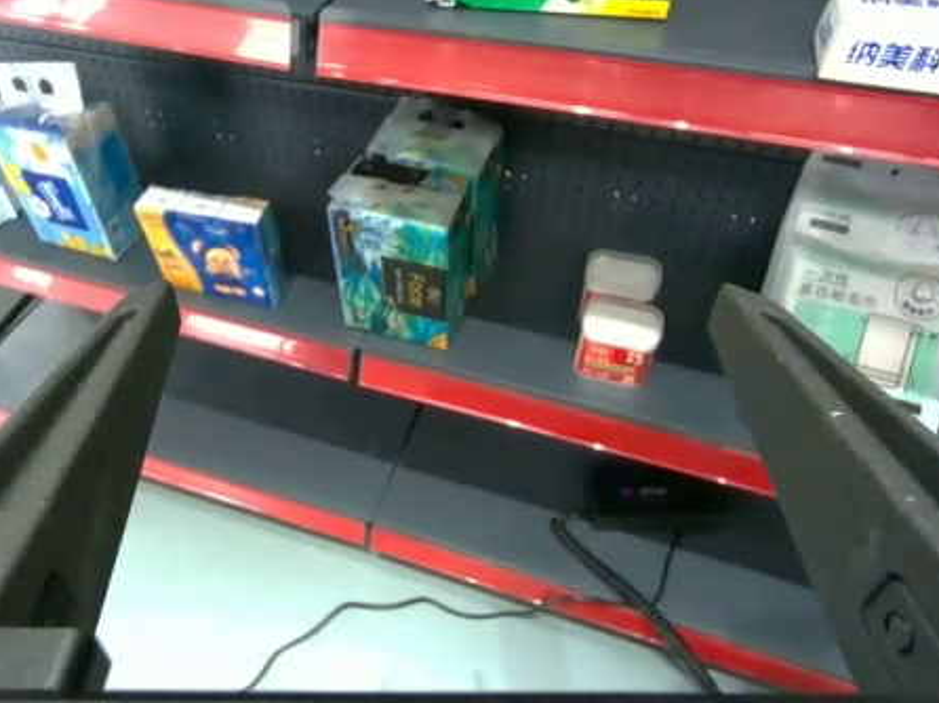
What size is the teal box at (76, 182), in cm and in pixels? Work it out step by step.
True span ≈ 19.8 cm
Opposite edges: (39, 107), (114, 258)
Apparent span = √((114 - 39)² + (258 - 107)²) = 169 px
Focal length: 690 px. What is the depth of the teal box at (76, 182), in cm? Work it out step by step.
Depth = focal length · true span / apparent span = 690 · 19.8 / 169 = 80.8 cm
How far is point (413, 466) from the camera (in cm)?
107.9
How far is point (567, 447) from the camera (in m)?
1.102
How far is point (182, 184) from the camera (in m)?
1.079
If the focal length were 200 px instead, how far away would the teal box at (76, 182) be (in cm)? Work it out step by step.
Depth = focal length · true span / apparent span = 200 · 19.8 / 169 = 23.4 cm
